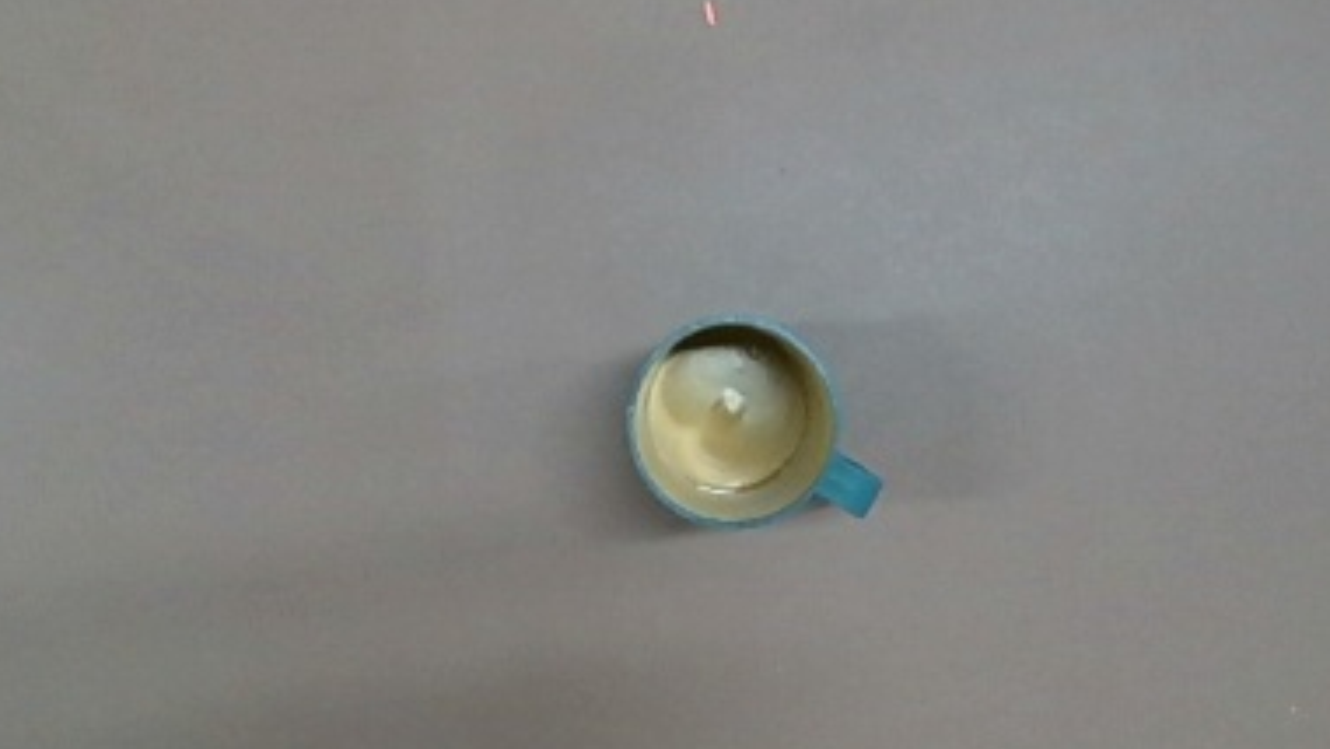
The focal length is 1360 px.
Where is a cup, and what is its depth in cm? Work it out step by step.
Location: (733, 411)
Edges: (627, 432), (836, 412)
Size in pixels = √((836 − 627)² + (432 − 412)²) = 210 px
Real size ≈ 9.3 cm
Distance from the camera = focal length × real size / size in pixels = 1360 × 9.3 / 210 = 60.2 cm
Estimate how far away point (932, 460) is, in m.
0.62
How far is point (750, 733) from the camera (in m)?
0.61
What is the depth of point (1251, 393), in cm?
61.6
